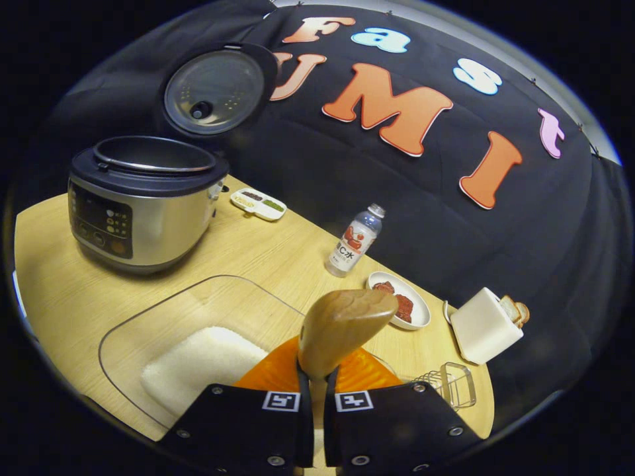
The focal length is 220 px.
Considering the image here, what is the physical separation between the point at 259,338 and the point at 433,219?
2.065ft

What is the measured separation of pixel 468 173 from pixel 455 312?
0.494 m

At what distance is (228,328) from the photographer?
8.94 inches

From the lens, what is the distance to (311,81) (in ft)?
1.741

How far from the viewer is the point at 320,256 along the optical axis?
1.728 feet

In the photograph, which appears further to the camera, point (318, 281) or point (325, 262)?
point (325, 262)

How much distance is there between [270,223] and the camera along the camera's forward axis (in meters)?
0.568

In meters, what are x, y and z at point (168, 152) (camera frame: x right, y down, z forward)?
(-0.262, -0.174, 0.278)

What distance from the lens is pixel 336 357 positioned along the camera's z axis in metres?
0.081

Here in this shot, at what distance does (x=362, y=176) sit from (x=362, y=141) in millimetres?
128

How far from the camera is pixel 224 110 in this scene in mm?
268

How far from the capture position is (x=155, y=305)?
196 millimetres

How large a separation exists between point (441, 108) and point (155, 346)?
891mm

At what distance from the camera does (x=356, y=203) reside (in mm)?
676

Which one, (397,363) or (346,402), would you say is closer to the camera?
(346,402)

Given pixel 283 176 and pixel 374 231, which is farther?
pixel 283 176

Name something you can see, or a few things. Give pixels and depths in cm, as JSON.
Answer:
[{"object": "wooden spoon", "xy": [344, 324], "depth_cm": 7.4}, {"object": "open cooker", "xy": [145, 199], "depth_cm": 14.9}]

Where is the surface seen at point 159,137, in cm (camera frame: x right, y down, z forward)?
(-29.8, -22.0, 27.3)
